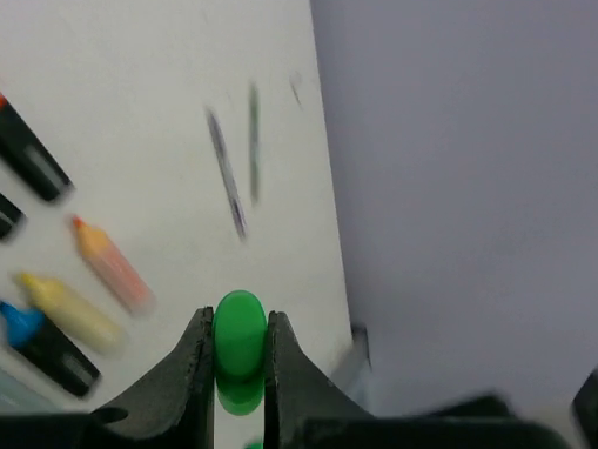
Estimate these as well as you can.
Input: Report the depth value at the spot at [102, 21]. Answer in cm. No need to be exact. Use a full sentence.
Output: Along the camera's viewing axis, the spot at [102, 21] is 35 cm out.
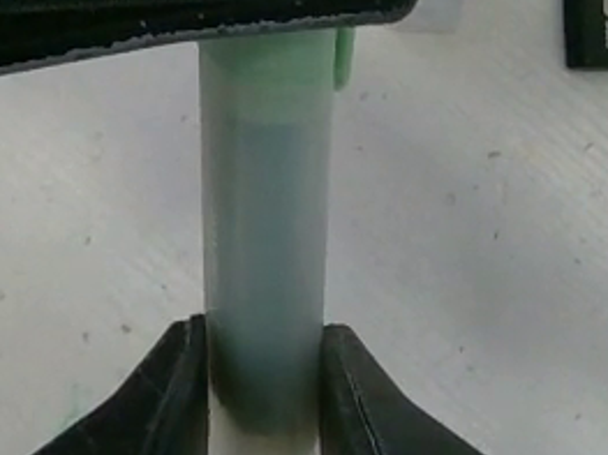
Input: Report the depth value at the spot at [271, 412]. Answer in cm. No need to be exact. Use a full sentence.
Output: Along the camera's viewing axis, the spot at [271, 412] is 14 cm out.
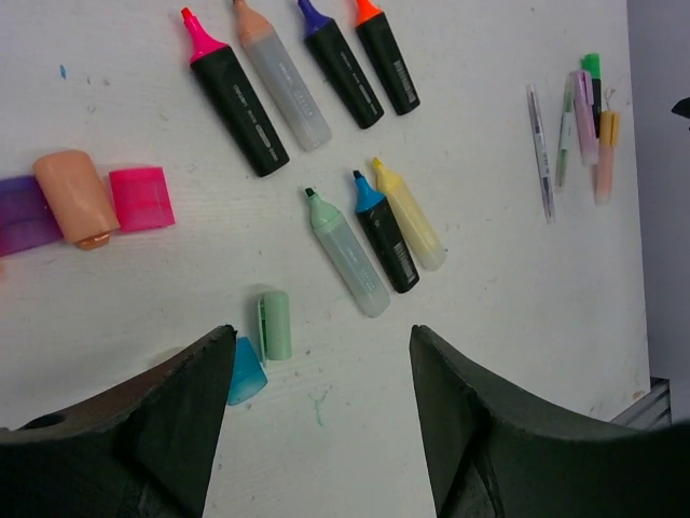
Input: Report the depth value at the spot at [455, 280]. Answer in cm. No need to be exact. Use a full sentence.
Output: Along the camera's viewing axis, the spot at [455, 280] is 37 cm out.
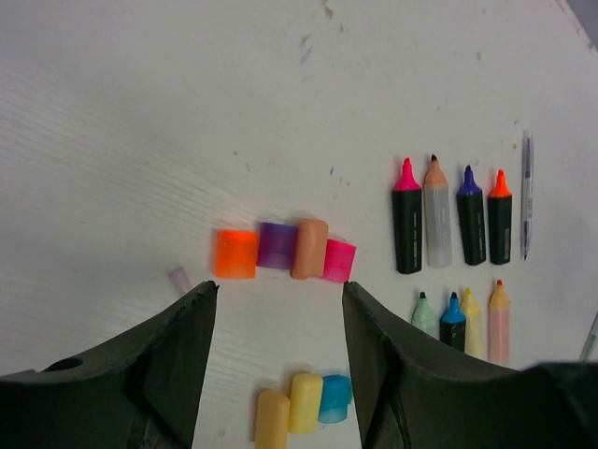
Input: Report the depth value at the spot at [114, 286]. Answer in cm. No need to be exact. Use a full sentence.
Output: Along the camera's viewing axis, the spot at [114, 286] is 21 cm out.
